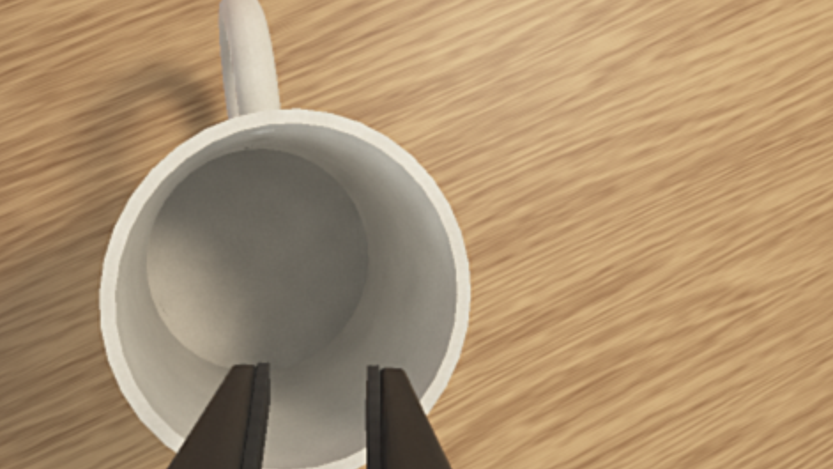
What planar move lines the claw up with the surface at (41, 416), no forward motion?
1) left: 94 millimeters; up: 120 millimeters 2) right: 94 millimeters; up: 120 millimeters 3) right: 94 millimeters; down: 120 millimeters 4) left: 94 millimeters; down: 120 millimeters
4

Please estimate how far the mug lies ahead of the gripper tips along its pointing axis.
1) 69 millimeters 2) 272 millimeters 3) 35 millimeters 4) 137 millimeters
4

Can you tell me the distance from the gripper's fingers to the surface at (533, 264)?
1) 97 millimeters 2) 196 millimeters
2

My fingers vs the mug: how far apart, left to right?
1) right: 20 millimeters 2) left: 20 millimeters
2

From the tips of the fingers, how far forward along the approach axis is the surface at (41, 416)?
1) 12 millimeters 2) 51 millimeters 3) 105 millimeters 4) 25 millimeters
3

